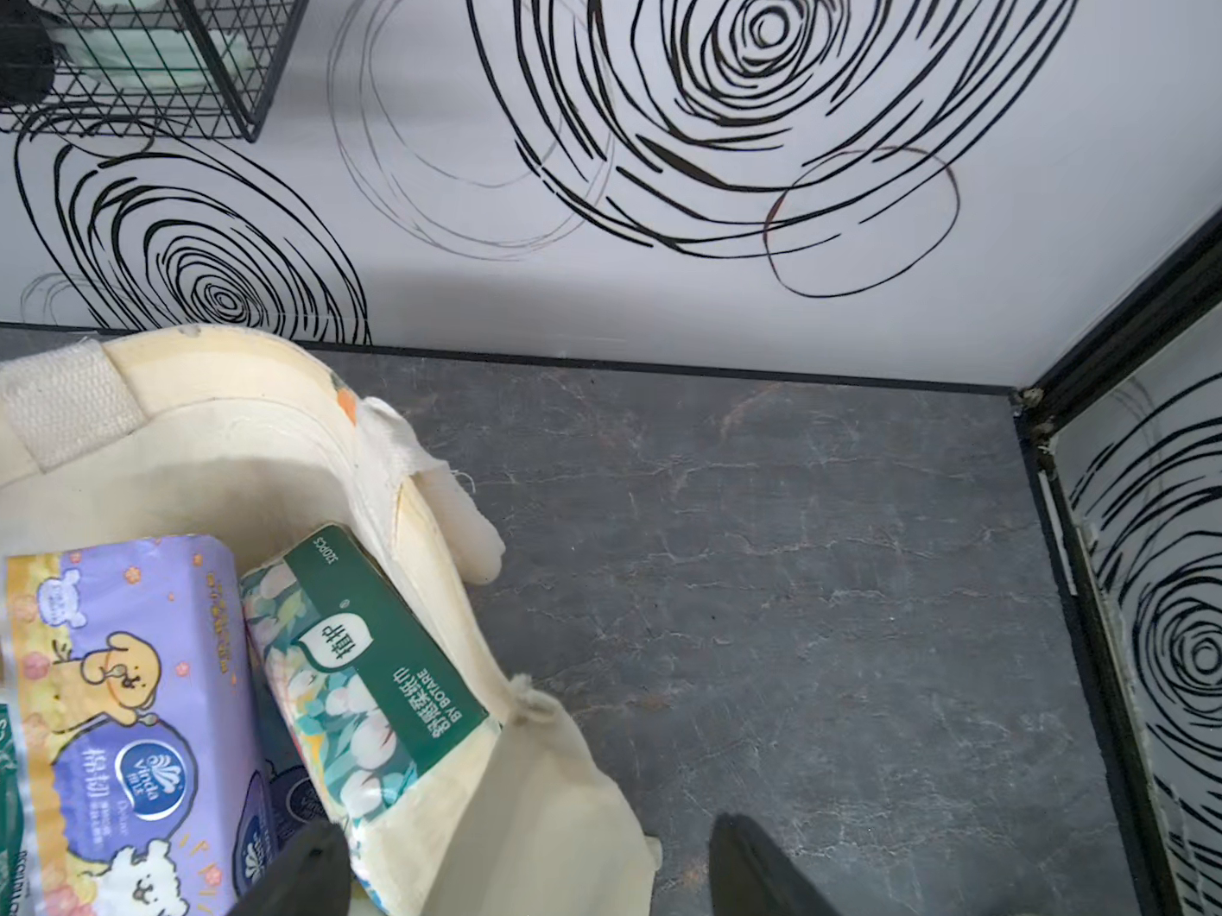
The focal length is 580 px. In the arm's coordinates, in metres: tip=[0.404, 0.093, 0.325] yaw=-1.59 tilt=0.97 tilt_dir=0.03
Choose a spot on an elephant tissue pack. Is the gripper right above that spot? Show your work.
Elephant tissue pack: pixel (148, 804)
Spot straight below the gripper: (563, 860)
Error right in the image ≈ -0.121 m
Error up in the image ≈ 0.012 m
Image right, in the arm's axes = (cos(yaw), sin(yaw)) = (cos(-1.59), sin(-1.59)) = (-0.019, -1.000)
Image up, in the arm's axes = (-sin(yaw), cos(yaw)) = (1.000, -0.019)
Move = error right × image right + error up × image up = -0.121 × (-0.019, -1.000) + 0.012 × (1.000, -0.019) = (0.014, 0.121) m
Goal = tip + move = (0.404, 0.093) + (0.014, 0.121) = (0.418, 0.214) m
Length of the move = √(0.014² + 0.121²) = 0.122 m
Lined up (within 0.02 m)? 0.122 ≥ 0.02, so no
